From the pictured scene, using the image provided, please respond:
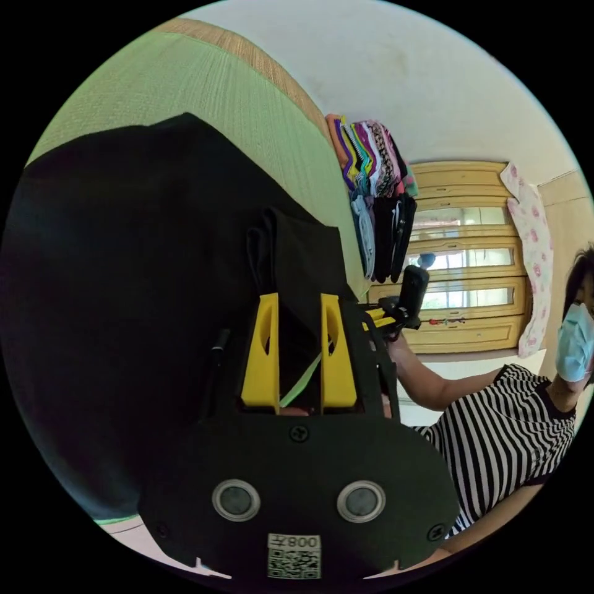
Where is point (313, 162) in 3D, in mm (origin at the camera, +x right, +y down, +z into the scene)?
(40, -382, 381)

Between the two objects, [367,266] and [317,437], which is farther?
[367,266]

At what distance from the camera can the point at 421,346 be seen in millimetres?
1480

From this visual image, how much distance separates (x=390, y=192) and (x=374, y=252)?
359mm

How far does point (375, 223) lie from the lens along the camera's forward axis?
67.2 centimetres

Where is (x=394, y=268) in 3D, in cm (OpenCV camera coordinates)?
(43.3, -15.5, 70.9)

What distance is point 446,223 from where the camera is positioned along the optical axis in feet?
3.409

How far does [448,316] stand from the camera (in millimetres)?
1264

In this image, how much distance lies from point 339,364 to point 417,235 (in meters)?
1.641

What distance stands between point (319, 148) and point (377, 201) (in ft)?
1.144

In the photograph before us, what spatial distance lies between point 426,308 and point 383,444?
1.776 meters

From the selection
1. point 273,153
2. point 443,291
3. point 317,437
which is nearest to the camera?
point 317,437

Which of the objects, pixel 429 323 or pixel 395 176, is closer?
pixel 395 176

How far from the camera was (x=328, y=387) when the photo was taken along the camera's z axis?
0.066m

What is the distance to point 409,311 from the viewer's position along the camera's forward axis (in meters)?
0.244

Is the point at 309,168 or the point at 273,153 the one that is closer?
the point at 273,153

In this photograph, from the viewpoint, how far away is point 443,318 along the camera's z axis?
1295mm

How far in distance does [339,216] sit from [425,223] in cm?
118.2

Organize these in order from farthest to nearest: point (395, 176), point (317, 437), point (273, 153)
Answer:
1. point (395, 176)
2. point (273, 153)
3. point (317, 437)

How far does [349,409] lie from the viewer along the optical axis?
0.061 m

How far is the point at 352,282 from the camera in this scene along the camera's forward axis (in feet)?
1.928

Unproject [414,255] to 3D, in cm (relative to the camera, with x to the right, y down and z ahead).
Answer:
(102.2, -41.5, 129.7)

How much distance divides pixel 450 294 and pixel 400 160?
1261 mm
